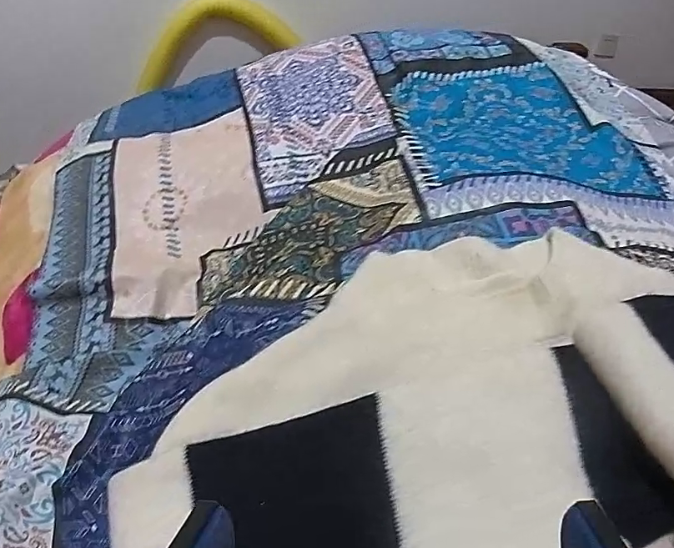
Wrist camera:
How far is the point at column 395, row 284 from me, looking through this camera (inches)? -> 12.1
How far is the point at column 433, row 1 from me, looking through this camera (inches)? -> 53.8
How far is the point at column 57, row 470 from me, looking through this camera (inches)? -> 11.9
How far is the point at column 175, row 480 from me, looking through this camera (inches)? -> 9.6
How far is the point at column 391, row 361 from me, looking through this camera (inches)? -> 10.8
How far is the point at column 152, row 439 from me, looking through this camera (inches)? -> 12.1
